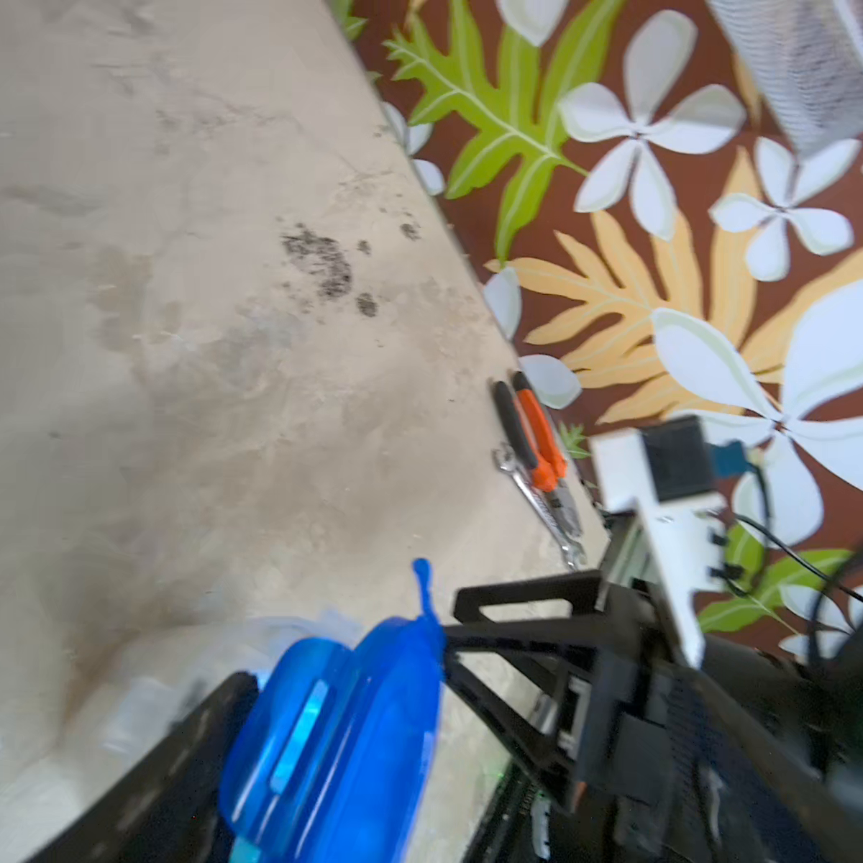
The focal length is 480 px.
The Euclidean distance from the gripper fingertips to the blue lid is 1.2 inches.
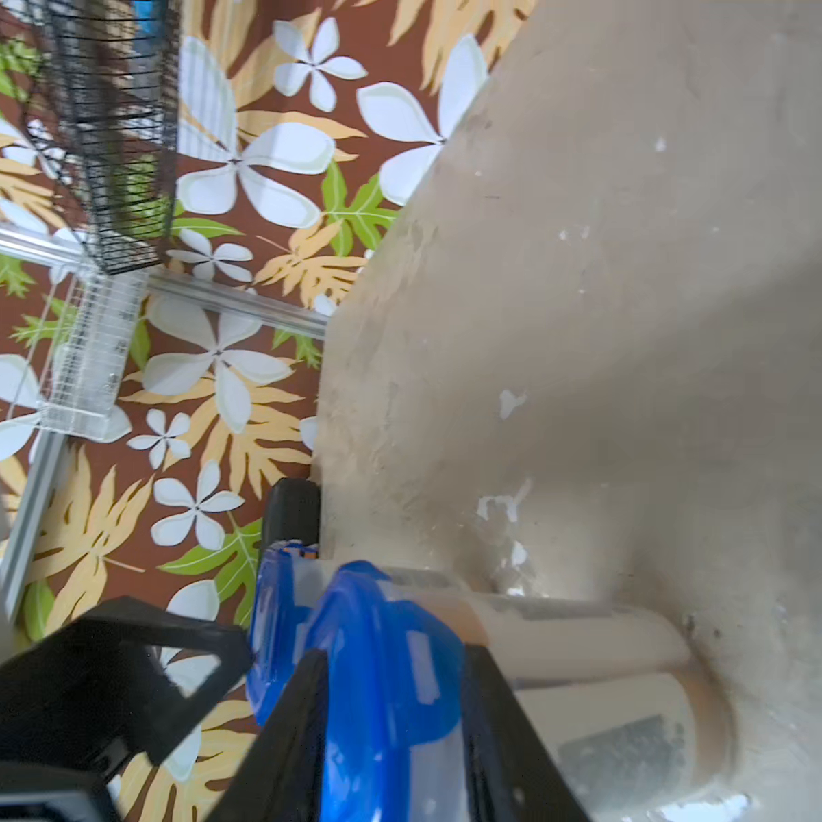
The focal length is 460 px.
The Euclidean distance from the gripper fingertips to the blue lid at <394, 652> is 1.3 inches.
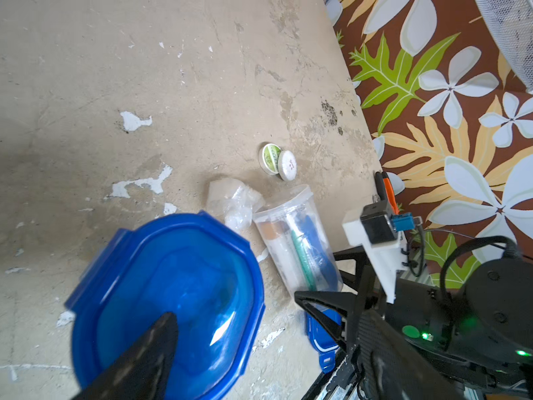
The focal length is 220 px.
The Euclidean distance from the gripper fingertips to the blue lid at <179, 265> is 2.0 inches.
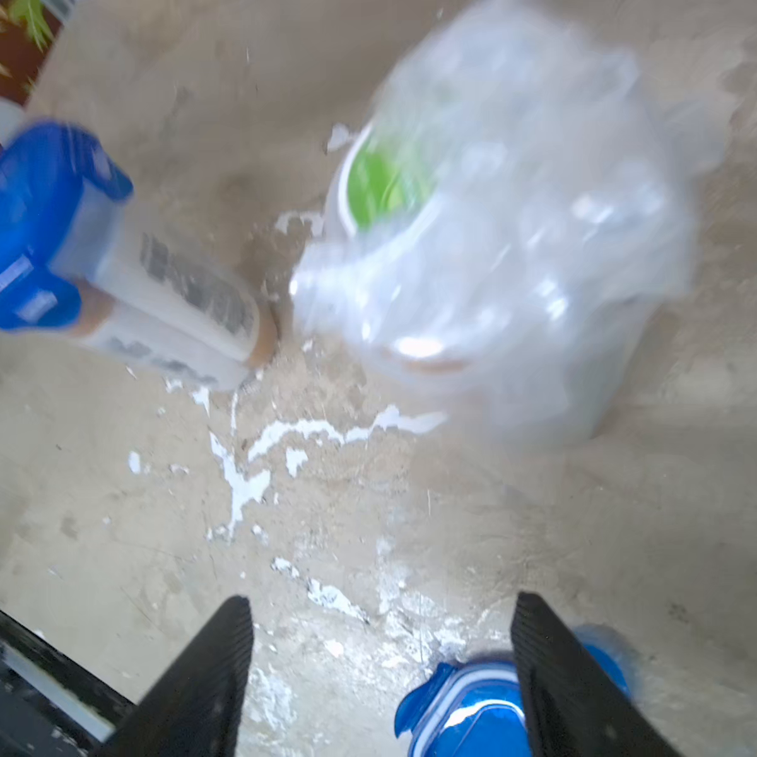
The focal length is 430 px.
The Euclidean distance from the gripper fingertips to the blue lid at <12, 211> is 8.0 inches.
